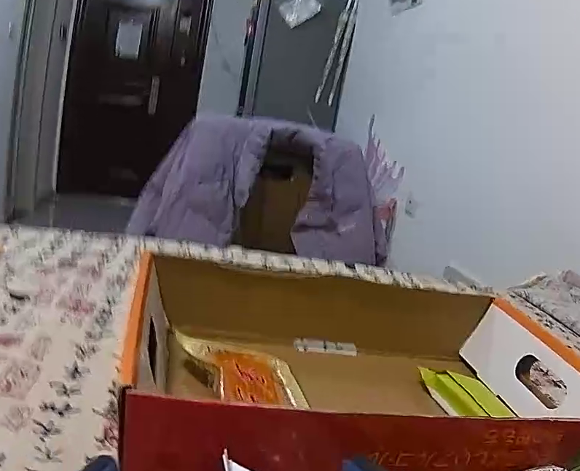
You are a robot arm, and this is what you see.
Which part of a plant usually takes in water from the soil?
The roots

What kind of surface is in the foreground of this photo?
A patterned cloth

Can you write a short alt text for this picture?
An open box holding a few small items sits in a room with a purple padded jacket draped over a chair behind it.

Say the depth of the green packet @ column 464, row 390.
Roughly 40.7 centimeters.

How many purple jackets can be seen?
Just one

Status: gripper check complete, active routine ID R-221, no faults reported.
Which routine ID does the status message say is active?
The active routine ID is R-221.

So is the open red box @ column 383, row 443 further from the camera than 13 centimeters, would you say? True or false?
True.

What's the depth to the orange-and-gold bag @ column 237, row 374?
Roughly 35.4 centimeters.

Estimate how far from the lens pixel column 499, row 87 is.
Roughly 161.0 centimeters.

